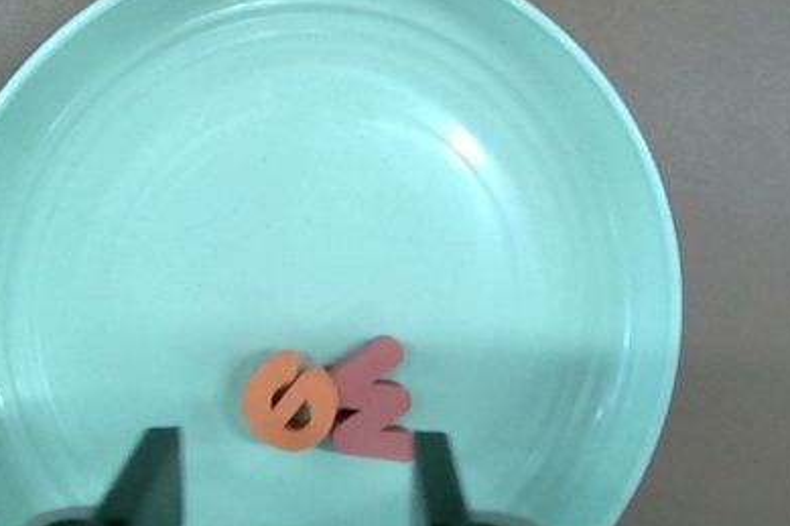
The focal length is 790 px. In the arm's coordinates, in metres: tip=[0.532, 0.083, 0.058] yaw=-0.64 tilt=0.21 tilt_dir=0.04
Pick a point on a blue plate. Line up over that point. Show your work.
Blue plate: pixel (313, 145)
Spot straight below the gripper: (280, 412)
Error right in the picture ≈ 0.011 m
Error up in the picture ≈ 0.073 m
Picture right, in the arm's axes = (cos(yaw), sin(yaw)) = (cos(-0.64), sin(-0.64)) = (0.802, -0.597)
Picture up, in the arm's axes = (-sin(yaw), cos(yaw)) = (0.597, 0.802)
Move = error right × picture right + error up × picture up = 0.011 × (0.802, -0.597) + 0.073 × (0.597, 0.802) = (0.052, 0.052) m
Goal = tip + move = (0.532, 0.083) + (0.052, 0.052) = (0.584, 0.135) m
Length of the move = √(0.052² + 0.052²) = 0.074 m
Lined up already (within 0.02 m)? 0.074 ≥ 0.02, so no
